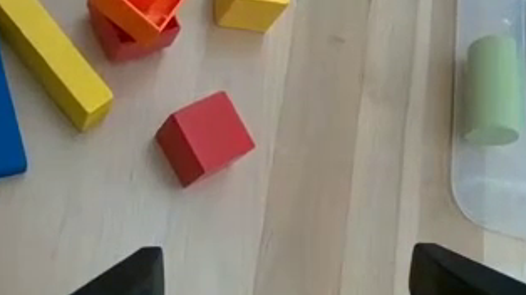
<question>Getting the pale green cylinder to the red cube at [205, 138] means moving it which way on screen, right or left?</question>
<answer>left</answer>
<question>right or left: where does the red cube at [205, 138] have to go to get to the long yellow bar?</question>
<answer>left</answer>
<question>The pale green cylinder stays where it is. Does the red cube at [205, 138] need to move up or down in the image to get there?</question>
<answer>up</answer>
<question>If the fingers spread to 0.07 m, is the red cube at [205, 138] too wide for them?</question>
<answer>no</answer>
